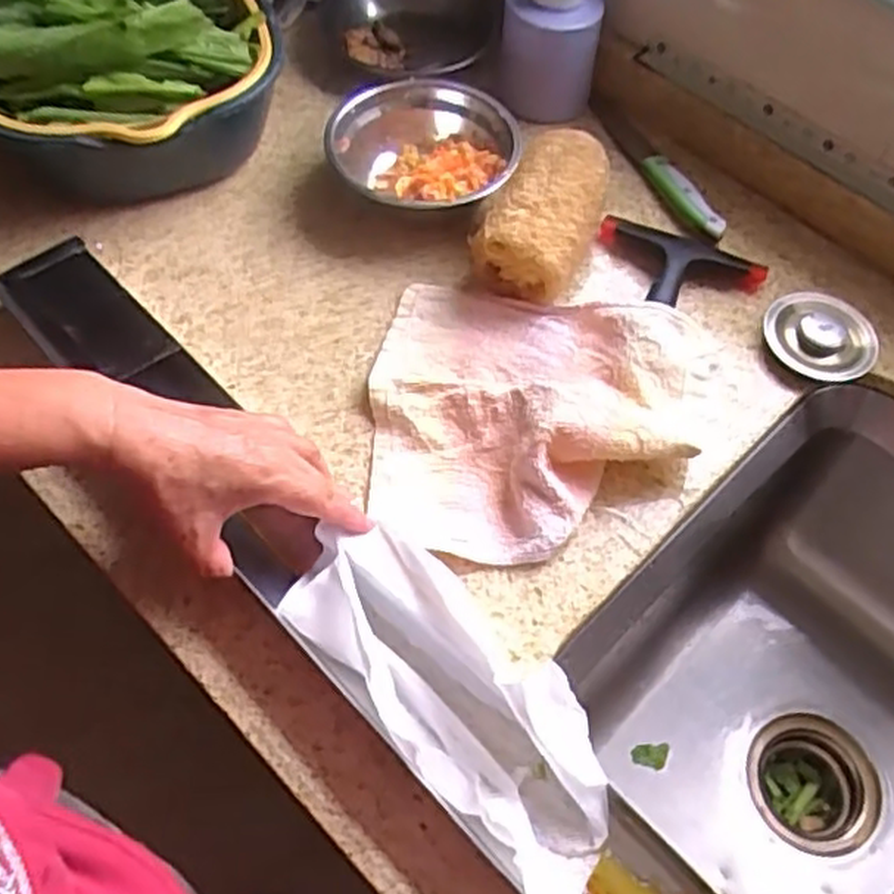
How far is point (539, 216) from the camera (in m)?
0.61
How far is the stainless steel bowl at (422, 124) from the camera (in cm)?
68.5
